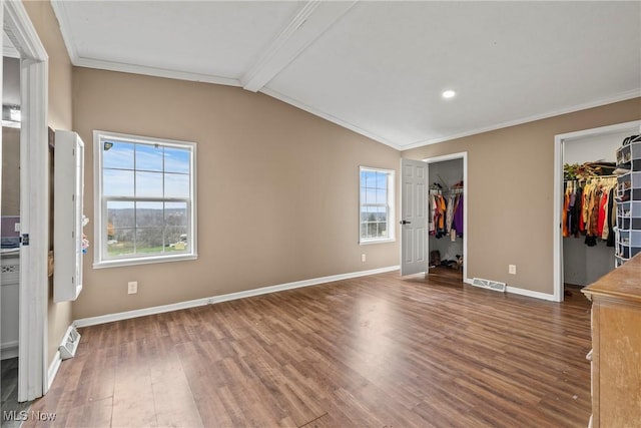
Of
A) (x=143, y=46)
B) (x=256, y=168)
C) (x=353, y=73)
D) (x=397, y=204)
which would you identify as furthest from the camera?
(x=397, y=204)

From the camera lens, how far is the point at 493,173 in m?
4.30

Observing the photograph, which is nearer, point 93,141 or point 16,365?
point 16,365

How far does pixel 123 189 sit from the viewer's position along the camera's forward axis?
3.16 metres

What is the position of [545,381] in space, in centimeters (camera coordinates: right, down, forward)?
(151, 112, 194)

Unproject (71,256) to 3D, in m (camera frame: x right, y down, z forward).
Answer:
(-1.82, 0.31, 2.11)

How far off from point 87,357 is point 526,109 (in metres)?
5.33

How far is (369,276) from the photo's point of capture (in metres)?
5.06

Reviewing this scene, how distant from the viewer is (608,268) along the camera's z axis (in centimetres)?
420

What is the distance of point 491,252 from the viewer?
170 inches

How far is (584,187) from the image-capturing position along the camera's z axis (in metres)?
4.15

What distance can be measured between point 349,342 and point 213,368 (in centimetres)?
112

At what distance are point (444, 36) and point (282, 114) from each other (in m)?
2.32

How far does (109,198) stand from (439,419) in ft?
11.5

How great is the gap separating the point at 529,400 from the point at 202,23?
12.1 feet

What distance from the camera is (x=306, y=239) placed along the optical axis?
444 centimetres

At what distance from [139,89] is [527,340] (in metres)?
4.60

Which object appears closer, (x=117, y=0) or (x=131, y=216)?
(x=117, y=0)

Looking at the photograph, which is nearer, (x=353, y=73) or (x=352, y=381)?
(x=352, y=381)

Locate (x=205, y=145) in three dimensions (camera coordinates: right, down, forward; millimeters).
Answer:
(-1414, -840, 3562)

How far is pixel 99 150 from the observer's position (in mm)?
2998

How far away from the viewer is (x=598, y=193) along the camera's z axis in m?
3.99

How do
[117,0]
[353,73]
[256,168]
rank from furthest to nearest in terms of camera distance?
[256,168] > [353,73] > [117,0]
